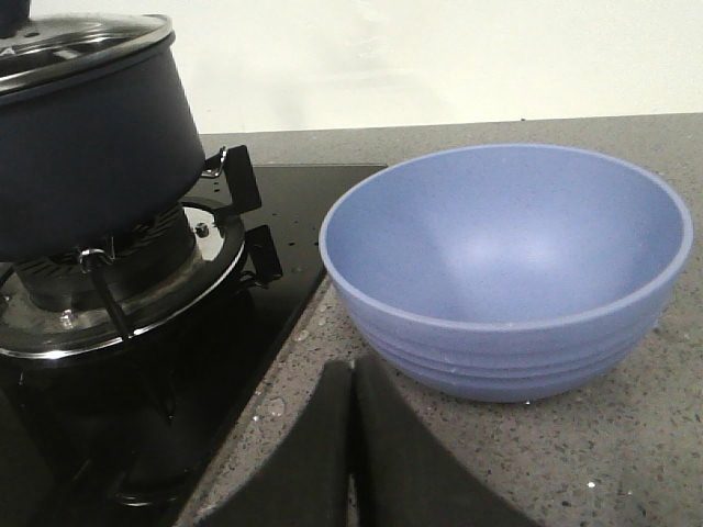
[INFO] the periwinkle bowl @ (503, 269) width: 4.8 in
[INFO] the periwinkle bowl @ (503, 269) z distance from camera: 11.6 in
